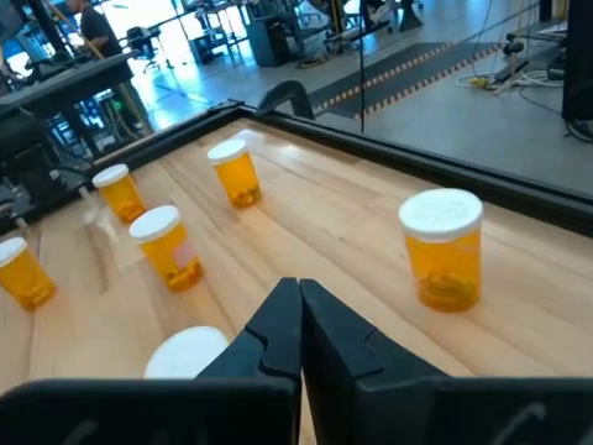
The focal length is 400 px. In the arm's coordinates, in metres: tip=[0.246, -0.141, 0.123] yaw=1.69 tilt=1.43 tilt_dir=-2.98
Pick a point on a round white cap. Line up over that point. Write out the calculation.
Round white cap: at (156, 223)
Where the gripper would land: below the picture
Error right in the picture ≈ -0.124 m
Error up in the picture ≈ 0.207 m
Picture right, in the arm's axes = (cos(yaw), sin(yaw)) = (cos(1.69), sin(1.69)) = (-0.119, 0.993)
Picture up, in the arm's axes = (-sin(yaw), cos(yaw)) = (-0.993, -0.119)
Move = error right * picture right + error up * picture up = -0.124 * (-0.119, 0.993) + 0.207 * (-0.993, -0.119) = (-0.191, -0.148) m
Target = tip + move = (0.246, -0.141) + (-0.191, -0.148) = (0.055, -0.289) m
Length of the move = sqrt((-0.191)^2 + (-0.148)^2) = 0.242 m
Lined up before the move (within 0.02 m)? 0.242 >= 0.02, so no
